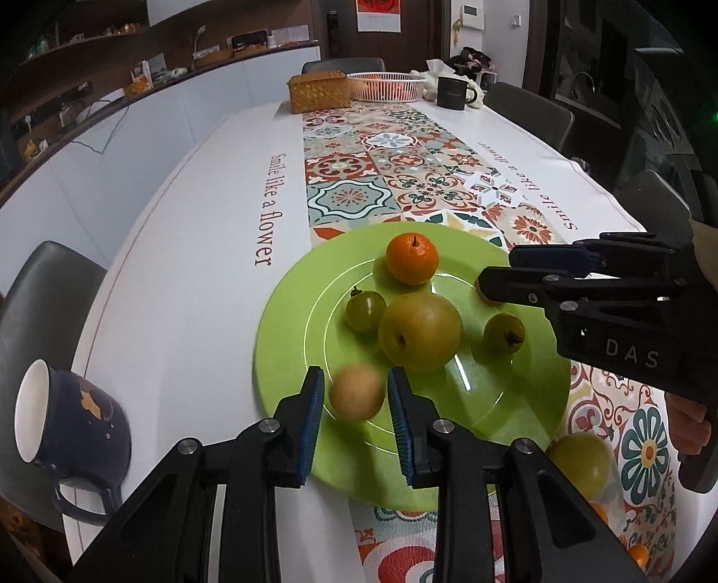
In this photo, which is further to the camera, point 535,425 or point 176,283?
point 176,283

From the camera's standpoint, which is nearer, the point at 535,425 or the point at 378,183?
the point at 535,425

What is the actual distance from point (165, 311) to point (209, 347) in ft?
0.249

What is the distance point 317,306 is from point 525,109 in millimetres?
845

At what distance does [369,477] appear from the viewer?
123 mm

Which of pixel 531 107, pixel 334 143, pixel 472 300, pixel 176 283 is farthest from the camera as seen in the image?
pixel 531 107

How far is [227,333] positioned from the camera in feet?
0.662

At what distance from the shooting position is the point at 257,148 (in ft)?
1.459

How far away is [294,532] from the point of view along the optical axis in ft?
0.386

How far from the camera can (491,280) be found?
136mm

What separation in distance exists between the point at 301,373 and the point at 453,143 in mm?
469

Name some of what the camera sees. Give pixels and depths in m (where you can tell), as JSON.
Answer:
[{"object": "green plate", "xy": [292, 337], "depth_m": 0.178}, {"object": "wicker box", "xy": [319, 92], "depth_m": 0.552}, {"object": "brown round fruit", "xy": [357, 393], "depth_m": 0.134}, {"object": "large yellow-green fruit", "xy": [420, 332], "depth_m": 0.141}, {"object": "green fruit", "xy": [579, 462]}, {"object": "black mug", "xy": [453, 92], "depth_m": 0.562}]

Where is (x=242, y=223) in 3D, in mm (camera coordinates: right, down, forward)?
(-130, -94, 289)

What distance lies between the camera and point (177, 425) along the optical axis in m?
0.156

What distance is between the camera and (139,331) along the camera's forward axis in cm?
20.6

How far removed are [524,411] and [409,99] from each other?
81.7 cm

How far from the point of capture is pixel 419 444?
72 mm

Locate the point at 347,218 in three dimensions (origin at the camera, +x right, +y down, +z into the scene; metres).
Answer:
(-0.009, -0.090, 0.279)
